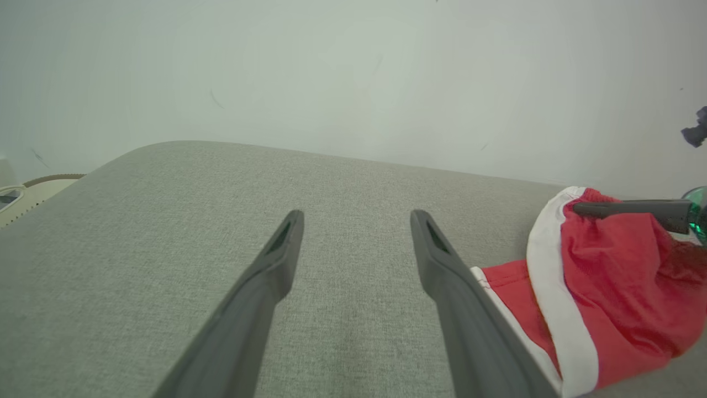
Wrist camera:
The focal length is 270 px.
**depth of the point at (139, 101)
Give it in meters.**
0.522 meters

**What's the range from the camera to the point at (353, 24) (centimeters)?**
45.6 centimeters

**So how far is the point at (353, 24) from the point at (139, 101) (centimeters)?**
44.0 centimeters

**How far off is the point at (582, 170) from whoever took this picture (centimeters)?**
58.1 centimeters

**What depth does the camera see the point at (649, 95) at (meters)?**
0.497 meters

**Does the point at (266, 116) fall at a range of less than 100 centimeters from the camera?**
yes

